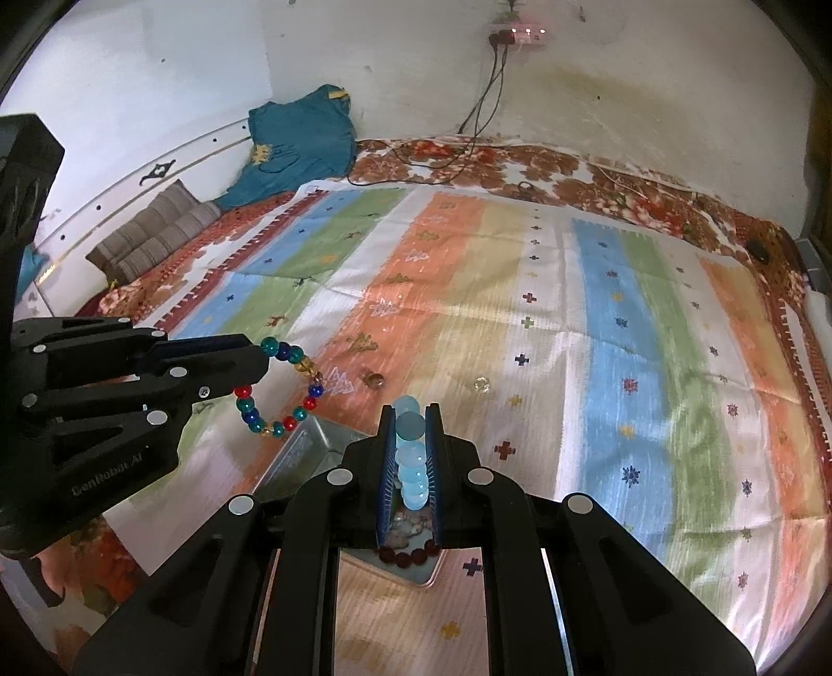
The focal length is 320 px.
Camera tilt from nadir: 43 degrees
